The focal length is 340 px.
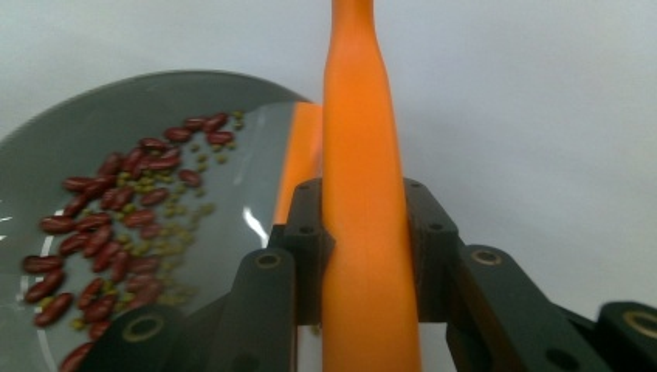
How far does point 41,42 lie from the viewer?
255 millimetres

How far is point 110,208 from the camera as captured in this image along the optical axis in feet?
0.56

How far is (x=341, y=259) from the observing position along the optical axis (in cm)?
8.2

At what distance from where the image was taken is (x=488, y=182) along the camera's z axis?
6.44 inches

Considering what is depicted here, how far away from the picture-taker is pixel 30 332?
14.3 centimetres

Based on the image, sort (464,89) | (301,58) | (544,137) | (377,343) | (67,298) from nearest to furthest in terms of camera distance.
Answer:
(377,343), (67,298), (544,137), (464,89), (301,58)

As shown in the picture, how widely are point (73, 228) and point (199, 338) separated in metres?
0.15

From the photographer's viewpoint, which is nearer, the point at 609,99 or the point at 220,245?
the point at 220,245

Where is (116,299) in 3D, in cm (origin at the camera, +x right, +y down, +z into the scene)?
(-9.2, 5.0, 14.6)

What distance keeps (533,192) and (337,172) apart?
113mm

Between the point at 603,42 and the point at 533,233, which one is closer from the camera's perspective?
the point at 533,233

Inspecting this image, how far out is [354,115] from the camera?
0.12 meters

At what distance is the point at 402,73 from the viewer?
0.671 ft

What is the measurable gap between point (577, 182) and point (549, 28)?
0.12 meters

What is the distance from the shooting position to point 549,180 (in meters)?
0.16

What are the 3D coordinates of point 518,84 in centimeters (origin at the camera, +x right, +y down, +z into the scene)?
(11.0, -5.8, 19.3)

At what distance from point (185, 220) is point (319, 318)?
111mm

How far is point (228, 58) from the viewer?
0.23 metres

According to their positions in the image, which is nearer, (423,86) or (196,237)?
(196,237)

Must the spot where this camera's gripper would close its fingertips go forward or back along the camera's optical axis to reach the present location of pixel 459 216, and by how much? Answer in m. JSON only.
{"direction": "forward", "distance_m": 0.044}

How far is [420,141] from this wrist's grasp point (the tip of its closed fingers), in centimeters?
8.3

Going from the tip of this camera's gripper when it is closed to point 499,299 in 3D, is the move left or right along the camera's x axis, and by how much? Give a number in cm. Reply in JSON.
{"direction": "right", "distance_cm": 2.1}

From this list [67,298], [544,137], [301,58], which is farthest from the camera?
[301,58]

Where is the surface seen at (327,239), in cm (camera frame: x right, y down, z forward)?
(0.0, 1.4, 8.6)

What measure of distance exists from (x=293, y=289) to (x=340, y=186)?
1.51 inches

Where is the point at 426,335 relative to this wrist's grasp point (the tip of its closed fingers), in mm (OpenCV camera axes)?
(25, 45, 3)

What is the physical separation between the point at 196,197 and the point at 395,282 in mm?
128
